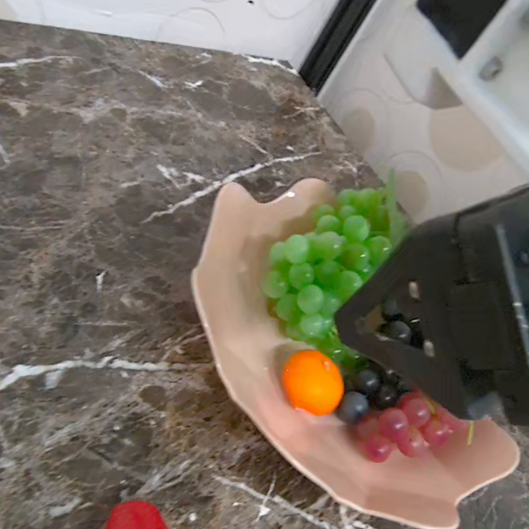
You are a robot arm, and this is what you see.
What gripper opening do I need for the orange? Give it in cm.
4.2

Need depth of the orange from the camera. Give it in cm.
35.6

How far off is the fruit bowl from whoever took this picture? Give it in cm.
32.9

